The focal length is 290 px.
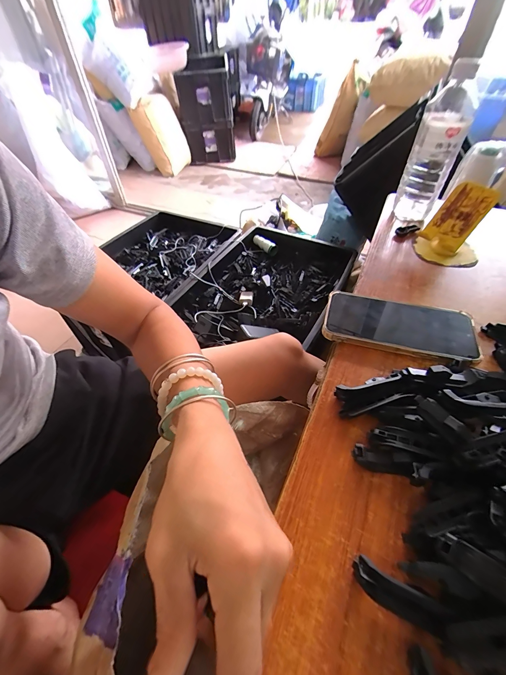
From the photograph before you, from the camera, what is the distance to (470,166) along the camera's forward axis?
18.89 inches

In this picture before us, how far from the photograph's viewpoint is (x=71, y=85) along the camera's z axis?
6.224ft

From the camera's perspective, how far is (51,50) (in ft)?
5.986

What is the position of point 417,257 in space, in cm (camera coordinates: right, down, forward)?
(26.1, -12.7, 45.6)

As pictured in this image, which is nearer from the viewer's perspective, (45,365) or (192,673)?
(192,673)

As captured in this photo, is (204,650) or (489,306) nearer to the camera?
(204,650)

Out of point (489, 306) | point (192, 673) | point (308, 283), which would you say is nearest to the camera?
point (192, 673)

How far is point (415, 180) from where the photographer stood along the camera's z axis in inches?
19.16

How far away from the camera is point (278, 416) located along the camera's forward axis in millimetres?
328

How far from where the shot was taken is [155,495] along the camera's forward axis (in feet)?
0.994

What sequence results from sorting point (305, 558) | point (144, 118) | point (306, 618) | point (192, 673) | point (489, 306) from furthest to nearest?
point (144, 118) > point (489, 306) > point (305, 558) > point (306, 618) > point (192, 673)

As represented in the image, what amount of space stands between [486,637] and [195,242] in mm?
1155

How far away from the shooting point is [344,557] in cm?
20.7

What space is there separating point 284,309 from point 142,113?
224.5 centimetres

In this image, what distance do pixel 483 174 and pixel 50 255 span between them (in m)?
0.642

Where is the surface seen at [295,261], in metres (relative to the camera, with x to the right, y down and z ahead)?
(0.156, -0.283, 1.066)

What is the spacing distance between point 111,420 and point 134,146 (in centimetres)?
269.0

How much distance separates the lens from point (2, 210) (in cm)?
17.0

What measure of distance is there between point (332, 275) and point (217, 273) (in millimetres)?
395

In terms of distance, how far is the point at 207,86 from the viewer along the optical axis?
85.21 inches

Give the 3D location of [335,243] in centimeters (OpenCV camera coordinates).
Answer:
(30.4, -34.8, 106.6)

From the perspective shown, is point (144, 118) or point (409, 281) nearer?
point (409, 281)

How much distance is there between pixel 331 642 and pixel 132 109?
2.867 m
